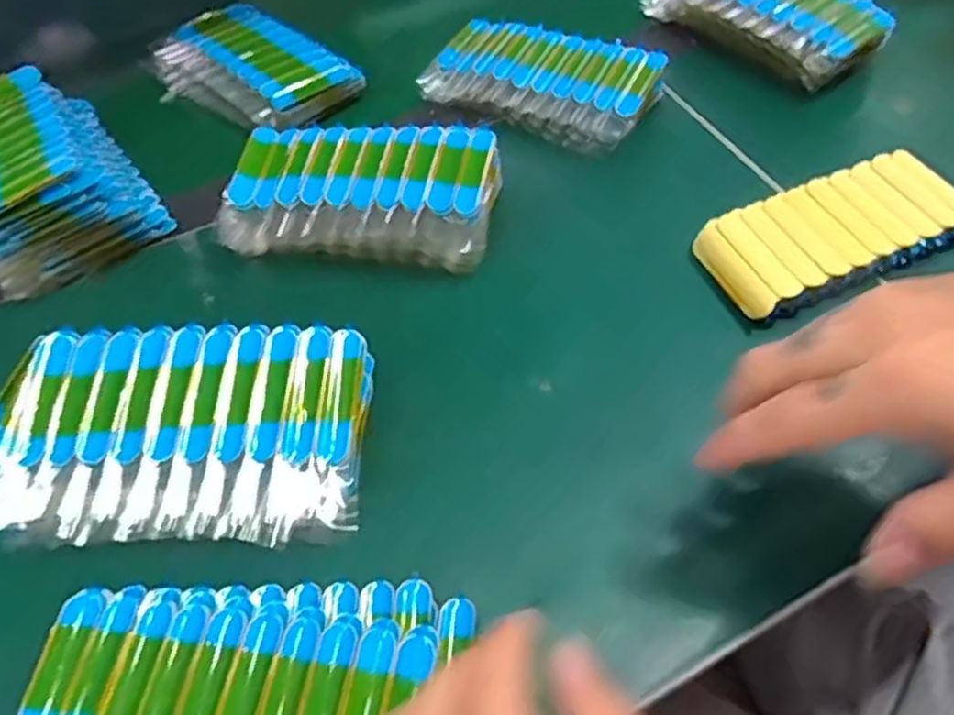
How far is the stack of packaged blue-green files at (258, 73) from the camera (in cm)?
53.2
